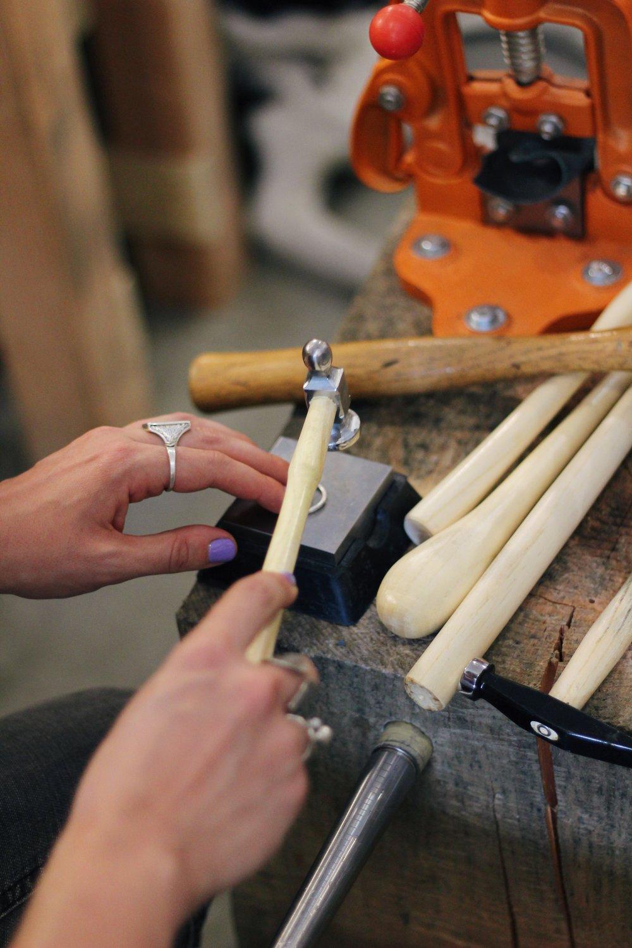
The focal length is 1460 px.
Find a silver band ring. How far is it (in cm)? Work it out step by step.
Location: (169, 441)
Edges: (166, 421), (172, 489)
Size in pixels = √((172 − 166)² + (489 − 421)²) = 68 px
Actual size ≈ 3.0 cm
Distance = focal length × actual size ÷ size in pixels = 1460 × 3.0 ÷ 68 = 64.4 cm
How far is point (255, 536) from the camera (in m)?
0.623
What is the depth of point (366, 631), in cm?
61.5
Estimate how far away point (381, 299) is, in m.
0.784
